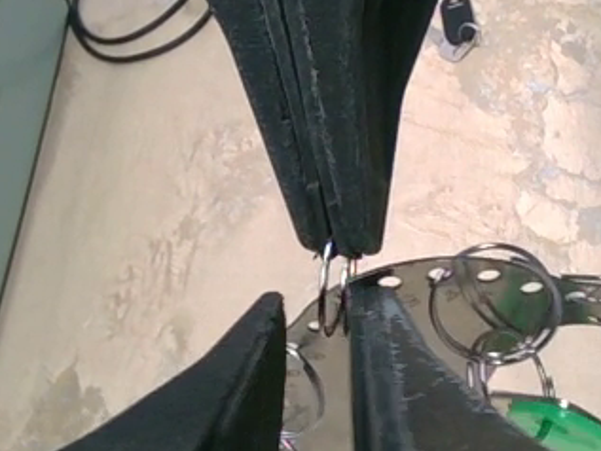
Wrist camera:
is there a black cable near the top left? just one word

yes

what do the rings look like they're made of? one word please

metal

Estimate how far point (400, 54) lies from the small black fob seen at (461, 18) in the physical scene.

44.7 cm.

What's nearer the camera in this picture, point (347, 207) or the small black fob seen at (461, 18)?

Point (347, 207).

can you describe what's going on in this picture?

dark gripper fingers are close around a small shiny ring near a flat plate with a row of holes along its edge. more rings hang from the plate, and there's something bright green at the lower right. it's all on a worn, pale surface, with a black cable and a small black fob near the top.

